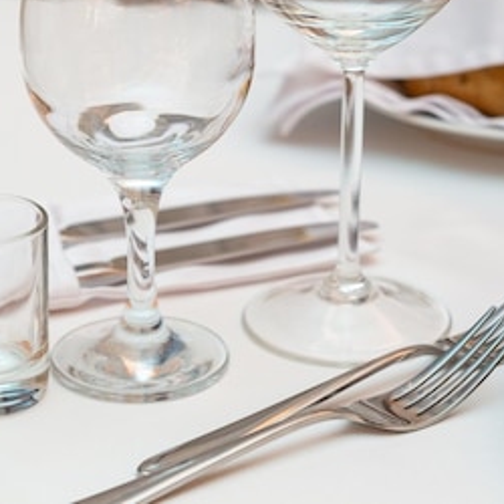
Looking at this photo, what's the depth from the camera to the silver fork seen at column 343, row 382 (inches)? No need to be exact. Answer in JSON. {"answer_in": 32}
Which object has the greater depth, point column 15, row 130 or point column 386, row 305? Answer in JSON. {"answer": "point column 15, row 130"}
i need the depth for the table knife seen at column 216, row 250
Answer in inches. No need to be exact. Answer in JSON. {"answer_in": 36}
